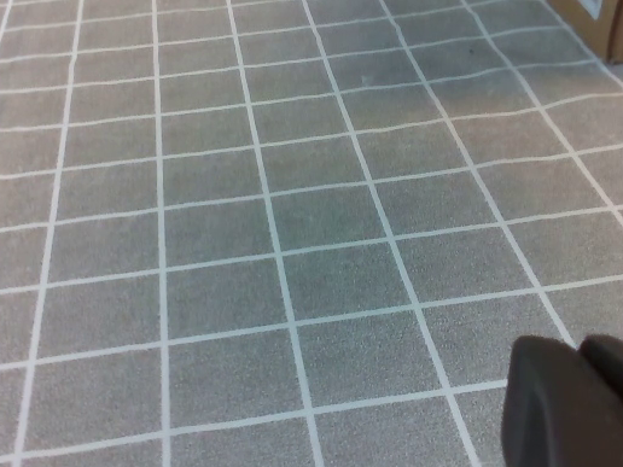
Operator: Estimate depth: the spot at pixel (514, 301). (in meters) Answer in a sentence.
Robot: The camera sees the spot at pixel (514, 301) at a depth of 0.28 meters.
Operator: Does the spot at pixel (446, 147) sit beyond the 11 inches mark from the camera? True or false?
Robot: True.
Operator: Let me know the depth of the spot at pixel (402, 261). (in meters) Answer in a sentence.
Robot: The estimated depth of the spot at pixel (402, 261) from the camera is 0.30 meters.
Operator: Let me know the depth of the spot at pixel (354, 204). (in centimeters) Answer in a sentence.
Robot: The spot at pixel (354, 204) sits 33 centimeters from the camera.
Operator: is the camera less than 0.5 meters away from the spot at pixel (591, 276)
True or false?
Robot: True.
